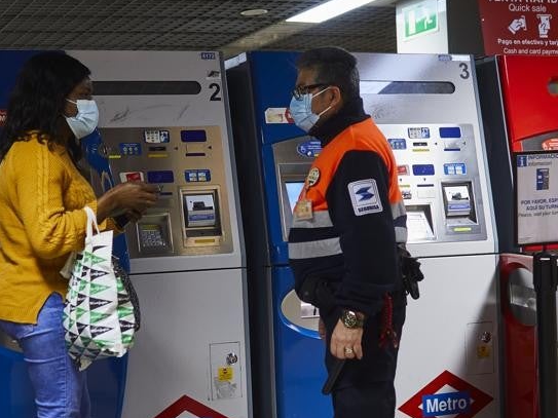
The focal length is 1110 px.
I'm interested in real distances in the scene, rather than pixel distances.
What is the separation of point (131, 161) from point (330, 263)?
131 centimetres

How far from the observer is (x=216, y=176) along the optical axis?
4.74 meters

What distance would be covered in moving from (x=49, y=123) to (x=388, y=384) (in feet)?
4.60

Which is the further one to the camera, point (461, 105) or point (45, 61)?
point (461, 105)

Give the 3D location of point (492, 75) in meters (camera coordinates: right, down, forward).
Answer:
(1.02, -0.64, 5.43)

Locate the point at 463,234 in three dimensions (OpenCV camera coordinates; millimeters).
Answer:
(855, 121, 5197)

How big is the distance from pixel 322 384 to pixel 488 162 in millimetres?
1393

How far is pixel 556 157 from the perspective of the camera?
3809 millimetres

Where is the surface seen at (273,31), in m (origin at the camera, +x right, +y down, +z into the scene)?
(-0.05, -1.45, 9.10)

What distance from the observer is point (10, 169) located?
361cm

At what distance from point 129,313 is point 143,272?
92cm

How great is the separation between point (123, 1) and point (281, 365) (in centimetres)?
367

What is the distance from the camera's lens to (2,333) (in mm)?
4374

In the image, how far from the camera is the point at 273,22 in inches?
340

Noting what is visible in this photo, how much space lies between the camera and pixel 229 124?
4820 mm

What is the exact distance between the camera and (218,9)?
26.6ft

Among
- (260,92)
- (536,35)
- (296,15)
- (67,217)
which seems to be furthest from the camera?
(296,15)

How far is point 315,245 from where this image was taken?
11.9 feet

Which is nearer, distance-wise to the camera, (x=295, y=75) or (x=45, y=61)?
(x=45, y=61)

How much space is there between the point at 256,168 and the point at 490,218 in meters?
1.17

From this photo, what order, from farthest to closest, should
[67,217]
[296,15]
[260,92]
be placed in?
1. [296,15]
2. [260,92]
3. [67,217]

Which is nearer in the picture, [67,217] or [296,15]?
[67,217]

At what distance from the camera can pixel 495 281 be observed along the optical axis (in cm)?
526
